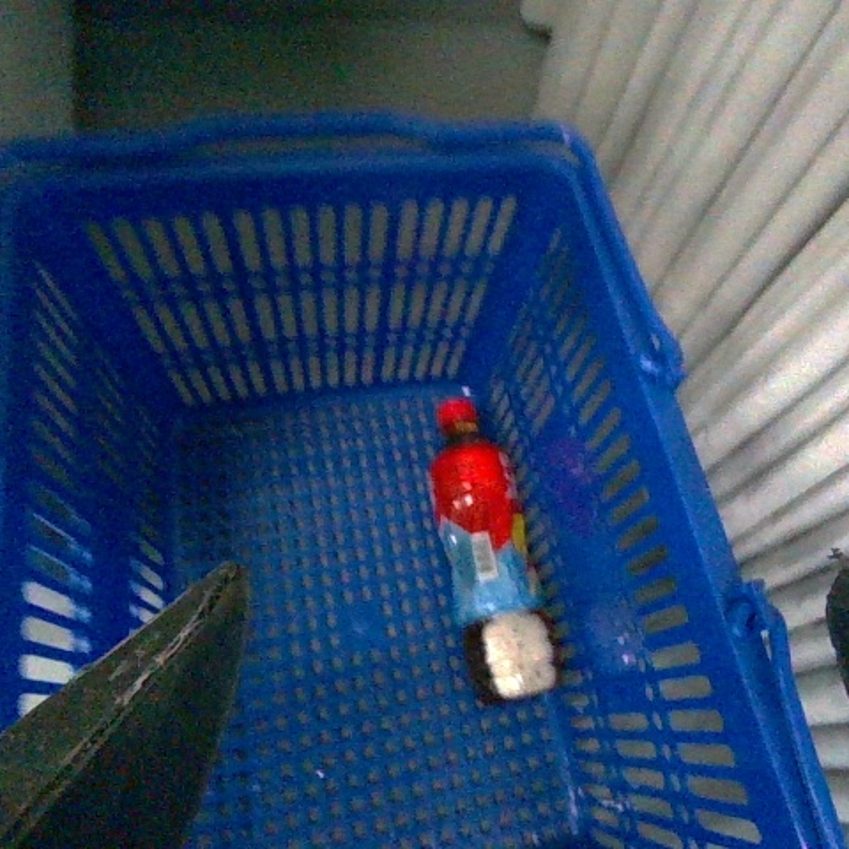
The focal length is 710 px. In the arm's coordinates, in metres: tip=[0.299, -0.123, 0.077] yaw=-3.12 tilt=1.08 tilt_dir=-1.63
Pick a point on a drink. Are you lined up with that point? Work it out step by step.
Drink: pixel (478, 513)
Spot straight below the gripper: (385, 798)
Offset right in the image ≈ 0.053 m
Offset up in the image ≈ 0.189 m
Image right, in the arm's axes = (cos(yaw), sin(yaw)) = (cos(-3.12), sin(-3.12)) = (-1.000, -0.022)
Image up, in the arm's axes = (-sin(yaw), cos(yaw)) = (0.022, -1.000)
Move = offset right · image right + offset up · image up = 0.053 · (-1.000, -0.022) + 0.189 · (0.022, -1.000) = (-0.049, -0.190) m
Goal = tip + move = (0.299, -0.123) + (-0.049, -0.190) = (0.250, -0.313) m
Length of the move = √((-0.049)² + (-0.190)²) = 0.196 m
Lined up (within 0.02 m)? 0.196 ≥ 0.02, so no
